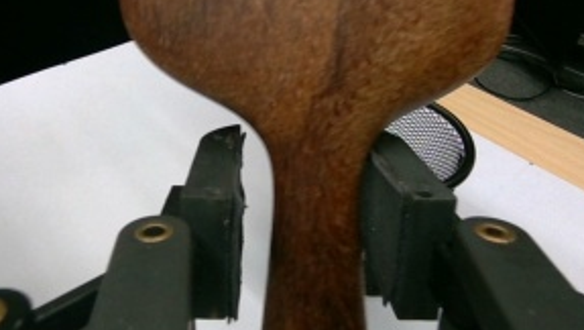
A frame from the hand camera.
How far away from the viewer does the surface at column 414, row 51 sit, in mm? about 84 mm
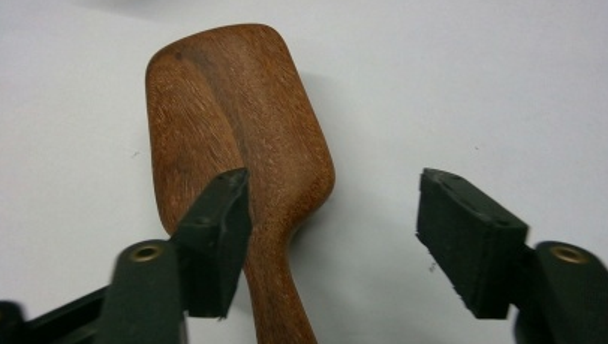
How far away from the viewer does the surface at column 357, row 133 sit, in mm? about 197 mm
